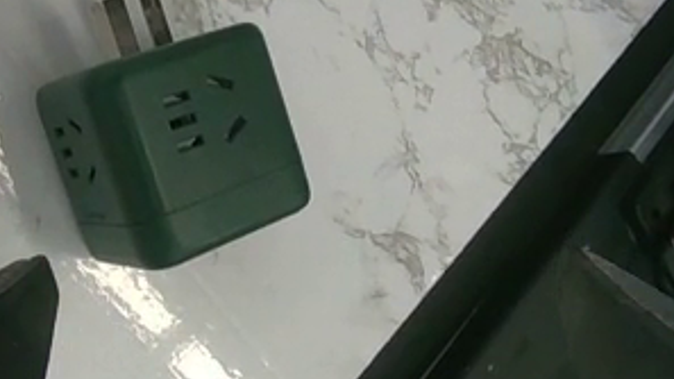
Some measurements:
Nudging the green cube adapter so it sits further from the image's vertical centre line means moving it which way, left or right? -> Left.
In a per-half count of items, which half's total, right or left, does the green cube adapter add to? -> Left.
